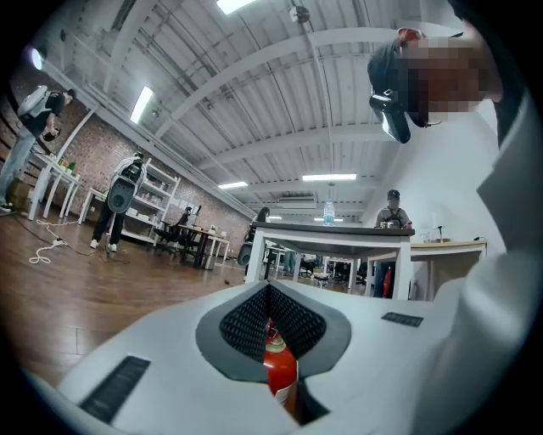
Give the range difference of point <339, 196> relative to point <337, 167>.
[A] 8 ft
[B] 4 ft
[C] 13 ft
B
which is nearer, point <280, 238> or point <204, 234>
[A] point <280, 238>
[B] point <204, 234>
A
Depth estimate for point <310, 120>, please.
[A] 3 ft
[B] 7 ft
B
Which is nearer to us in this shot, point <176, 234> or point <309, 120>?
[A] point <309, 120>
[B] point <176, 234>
A
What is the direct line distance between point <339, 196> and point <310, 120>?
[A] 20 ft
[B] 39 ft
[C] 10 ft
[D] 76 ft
C
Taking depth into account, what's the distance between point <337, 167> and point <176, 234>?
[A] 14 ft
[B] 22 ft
A
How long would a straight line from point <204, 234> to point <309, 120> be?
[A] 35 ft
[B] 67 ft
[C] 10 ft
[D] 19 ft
C
